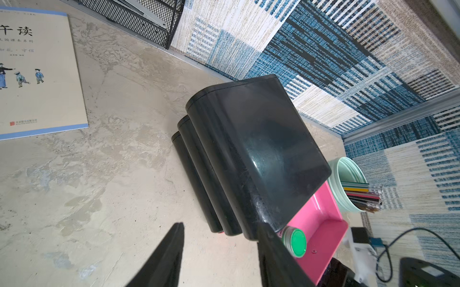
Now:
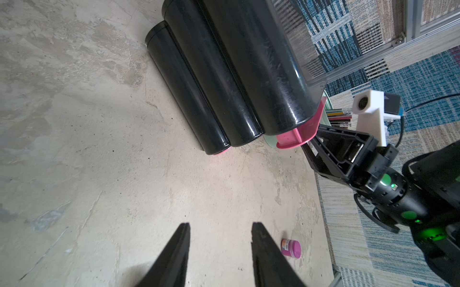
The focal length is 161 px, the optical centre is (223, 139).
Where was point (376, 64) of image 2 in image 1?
[451, 111]
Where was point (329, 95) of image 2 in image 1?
[385, 146]
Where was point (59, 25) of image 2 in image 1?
[119, 136]
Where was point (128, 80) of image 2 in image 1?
[154, 164]
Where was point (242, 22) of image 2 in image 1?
[215, 142]
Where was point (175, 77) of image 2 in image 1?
[185, 162]
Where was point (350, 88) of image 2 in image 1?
[415, 139]
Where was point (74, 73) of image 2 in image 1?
[121, 166]
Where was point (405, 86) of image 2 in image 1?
out of view
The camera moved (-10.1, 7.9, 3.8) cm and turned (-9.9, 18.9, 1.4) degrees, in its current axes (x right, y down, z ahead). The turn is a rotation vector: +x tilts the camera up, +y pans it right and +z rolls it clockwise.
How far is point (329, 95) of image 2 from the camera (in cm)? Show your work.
In image 1: (385, 146)
Lens distortion: small
With the camera's turn undone = (385, 146) rotated by (9.9, -18.9, -1.4) degrees = (303, 117)
Parallax in x = 303 − 329 = -26 px
Pixels from centre = 303 − 223 = 80 px
Depth = (focal length × move right − pixels from centre × move ahead) / parallax = (161 × (-10.1) − 80 × 3.8) / (-26) = (-1626.1 − 304) / (-26) = -1930.1 / (-26) = 74.2 cm
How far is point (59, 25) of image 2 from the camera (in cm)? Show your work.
In image 1: (119, 136)
Lens distortion: small, but non-square pixels can throw off triangulation
Estimated depth ≈ 19.0 cm
